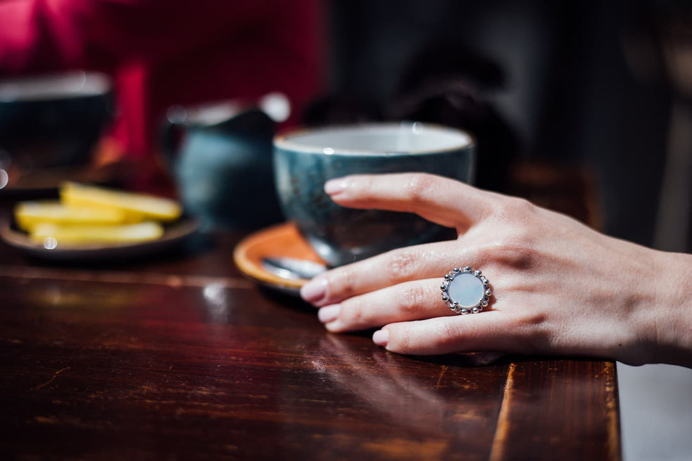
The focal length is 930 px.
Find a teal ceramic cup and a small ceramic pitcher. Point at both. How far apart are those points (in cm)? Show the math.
Teal ceramic cup: at (361, 158), depth ≈ 43.6 cm
Small ceramic pitcher: at (223, 167), depth ≈ 58.5 cm
Difference across the image ≈ 8.5 cm
Depth difference = 58.5 - 43.6 = 14.9 cm
Total distance = sqrt(difference across the image^2 + depth difference^2) = sqrt(8.5^2 + 14.9^2) = 17.2 cm
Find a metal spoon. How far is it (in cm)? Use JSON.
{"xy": [293, 267], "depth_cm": 47.6}
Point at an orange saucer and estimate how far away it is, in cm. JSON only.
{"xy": [273, 249], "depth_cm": 51.1}
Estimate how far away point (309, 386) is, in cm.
38.3
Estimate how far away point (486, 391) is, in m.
0.376
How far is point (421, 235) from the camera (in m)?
0.447
